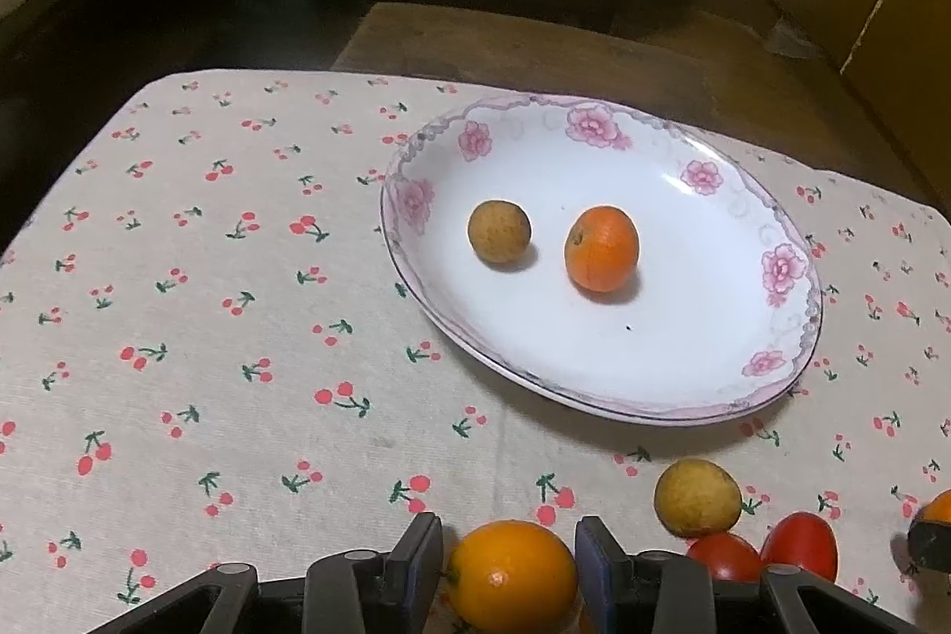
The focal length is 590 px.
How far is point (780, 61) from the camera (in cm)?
111.4
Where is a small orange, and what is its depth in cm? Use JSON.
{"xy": [601, 248], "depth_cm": 21.9}
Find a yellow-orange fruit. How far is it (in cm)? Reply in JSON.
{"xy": [513, 578], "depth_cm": 13.8}
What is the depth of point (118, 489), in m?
0.17
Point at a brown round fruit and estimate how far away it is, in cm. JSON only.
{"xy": [499, 234], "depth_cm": 22.5}
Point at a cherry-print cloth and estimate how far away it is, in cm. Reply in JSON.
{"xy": [202, 338], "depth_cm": 20.1}
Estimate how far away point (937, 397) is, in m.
0.26
